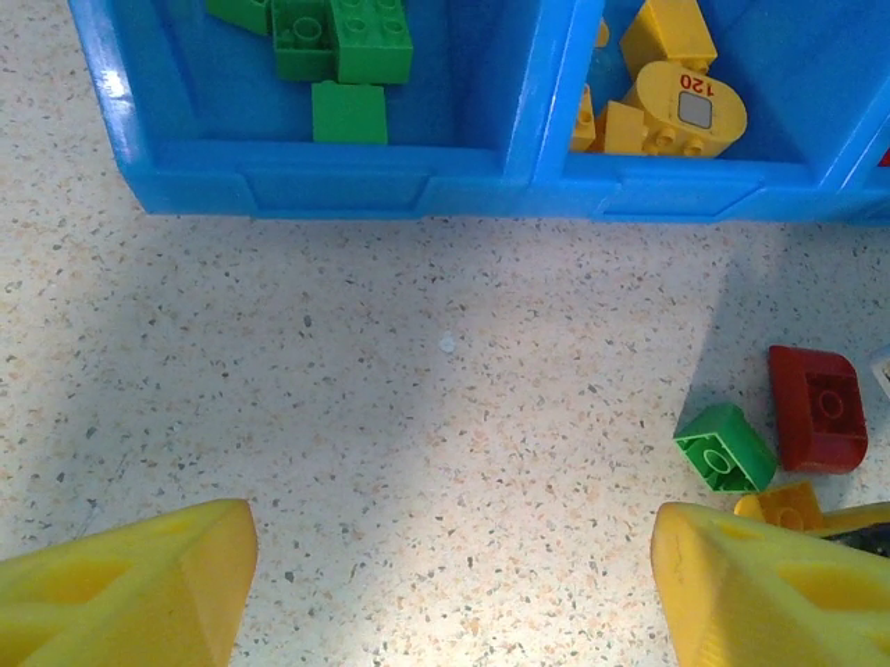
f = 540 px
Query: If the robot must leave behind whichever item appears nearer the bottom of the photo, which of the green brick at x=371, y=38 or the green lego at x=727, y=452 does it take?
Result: The green brick
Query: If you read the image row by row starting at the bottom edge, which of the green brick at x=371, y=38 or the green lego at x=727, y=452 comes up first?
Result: The green lego
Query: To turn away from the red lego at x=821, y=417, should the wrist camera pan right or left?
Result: Left
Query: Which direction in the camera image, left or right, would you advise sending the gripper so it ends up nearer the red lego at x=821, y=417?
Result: Right
